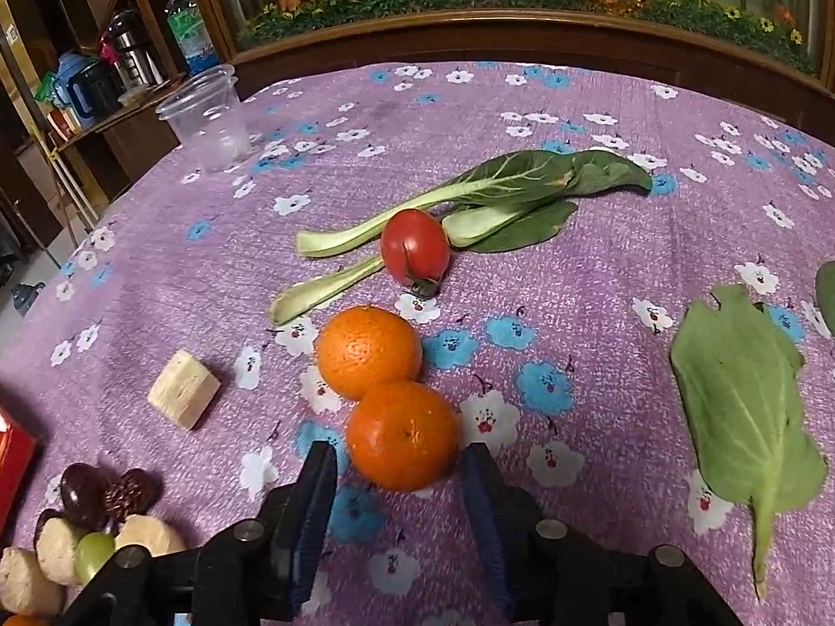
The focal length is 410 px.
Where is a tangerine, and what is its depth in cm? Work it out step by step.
Location: (402, 435)
Opposite edges: (349, 418), (454, 453)
Apparent span = √((454 - 349)² + (453 - 418)²) = 111 px
True span ≈ 3.3 cm
Distance = focal length × true span / apparent span = 410 × 3.3 / 111 = 12.2 cm
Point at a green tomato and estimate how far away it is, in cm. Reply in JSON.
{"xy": [95, 546], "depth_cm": 11.1}
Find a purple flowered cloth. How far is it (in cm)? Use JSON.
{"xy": [546, 344], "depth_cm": 15.0}
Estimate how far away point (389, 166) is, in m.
0.25
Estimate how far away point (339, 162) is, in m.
0.27
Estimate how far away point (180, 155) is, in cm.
35.4
